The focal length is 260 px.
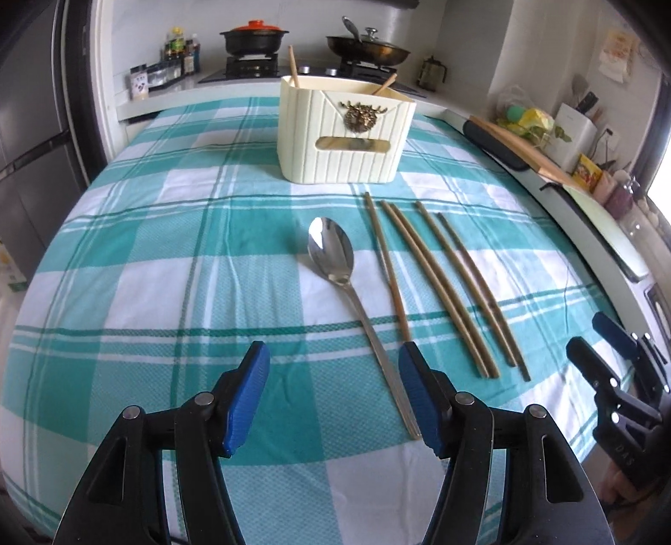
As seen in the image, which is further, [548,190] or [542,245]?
[548,190]

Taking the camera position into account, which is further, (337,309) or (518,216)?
(518,216)

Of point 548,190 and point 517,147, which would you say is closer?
point 548,190

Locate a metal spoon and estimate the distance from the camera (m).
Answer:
(334, 256), 0.228 m

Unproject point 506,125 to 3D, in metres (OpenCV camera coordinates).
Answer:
(0.636, -0.552, 0.720)

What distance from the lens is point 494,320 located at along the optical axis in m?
0.22

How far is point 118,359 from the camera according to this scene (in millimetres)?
145

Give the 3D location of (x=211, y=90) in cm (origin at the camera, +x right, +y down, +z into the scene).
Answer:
(-33.0, -49.4, 53.2)

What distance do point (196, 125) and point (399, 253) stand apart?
0.51 meters

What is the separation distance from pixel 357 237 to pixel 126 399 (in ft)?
0.84

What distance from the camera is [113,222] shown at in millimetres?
236

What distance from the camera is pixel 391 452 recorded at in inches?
5.49

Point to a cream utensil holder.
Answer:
(344, 133)

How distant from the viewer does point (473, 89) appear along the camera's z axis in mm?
781

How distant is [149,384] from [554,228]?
66.0 cm

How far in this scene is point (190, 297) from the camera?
0.638 ft

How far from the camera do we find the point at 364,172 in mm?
334

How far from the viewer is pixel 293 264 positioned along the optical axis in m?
0.23

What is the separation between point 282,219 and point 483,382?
24.9 cm
